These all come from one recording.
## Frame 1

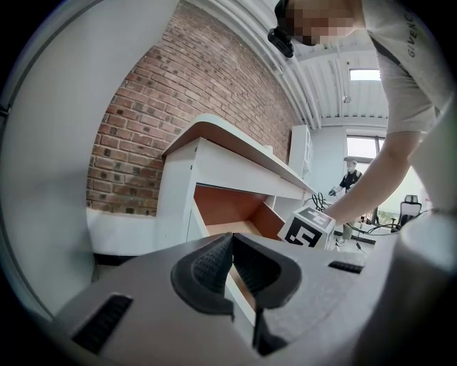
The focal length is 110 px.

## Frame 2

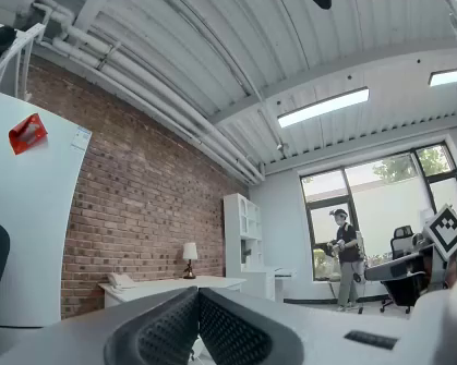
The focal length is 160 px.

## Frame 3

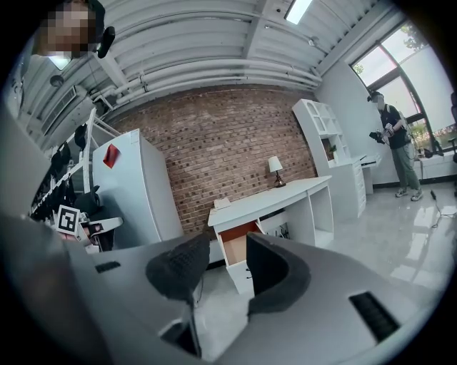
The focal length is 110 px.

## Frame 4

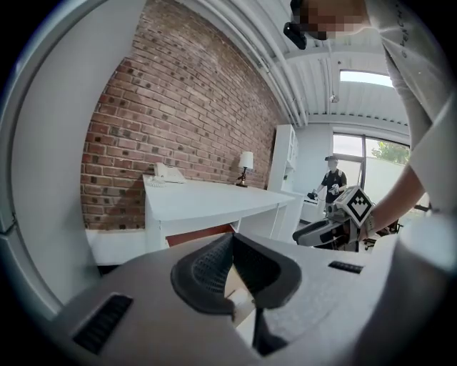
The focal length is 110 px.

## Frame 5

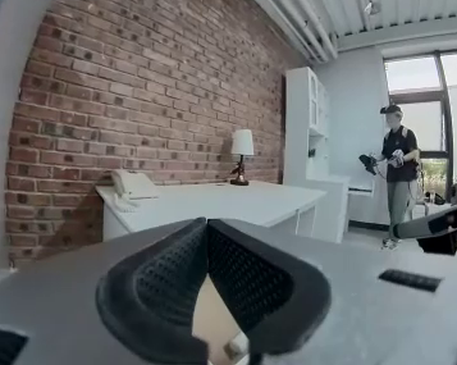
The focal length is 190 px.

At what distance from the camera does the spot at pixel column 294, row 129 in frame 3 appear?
152.6 cm.
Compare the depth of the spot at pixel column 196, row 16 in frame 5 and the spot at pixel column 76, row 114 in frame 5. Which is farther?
The spot at pixel column 196, row 16 in frame 5.
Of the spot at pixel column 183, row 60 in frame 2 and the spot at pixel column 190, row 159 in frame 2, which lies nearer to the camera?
The spot at pixel column 183, row 60 in frame 2.
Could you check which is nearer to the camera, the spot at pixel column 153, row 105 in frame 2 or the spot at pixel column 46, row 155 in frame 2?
The spot at pixel column 46, row 155 in frame 2.
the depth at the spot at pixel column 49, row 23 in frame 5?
40.1 cm.
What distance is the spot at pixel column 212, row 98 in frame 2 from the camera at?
211.1 cm.
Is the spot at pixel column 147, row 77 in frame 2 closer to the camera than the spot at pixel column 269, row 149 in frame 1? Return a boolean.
False
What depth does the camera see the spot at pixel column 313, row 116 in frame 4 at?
218.4 cm.
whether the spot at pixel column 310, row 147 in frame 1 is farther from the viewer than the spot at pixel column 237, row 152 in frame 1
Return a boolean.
True
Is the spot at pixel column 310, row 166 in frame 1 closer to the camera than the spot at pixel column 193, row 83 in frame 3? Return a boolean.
False
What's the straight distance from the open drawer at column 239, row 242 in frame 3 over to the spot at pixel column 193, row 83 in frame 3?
199.8 cm.
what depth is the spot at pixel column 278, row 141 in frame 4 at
169.9 cm.
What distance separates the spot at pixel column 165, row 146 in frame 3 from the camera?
119.4 cm.
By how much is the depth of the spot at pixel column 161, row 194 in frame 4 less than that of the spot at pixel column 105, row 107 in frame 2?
96.5 cm.
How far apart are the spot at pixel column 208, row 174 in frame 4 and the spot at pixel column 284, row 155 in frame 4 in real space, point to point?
133.1 cm.
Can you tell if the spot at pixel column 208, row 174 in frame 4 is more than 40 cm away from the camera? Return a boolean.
True
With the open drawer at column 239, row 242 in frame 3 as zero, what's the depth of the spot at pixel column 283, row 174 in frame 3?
67.1 cm.
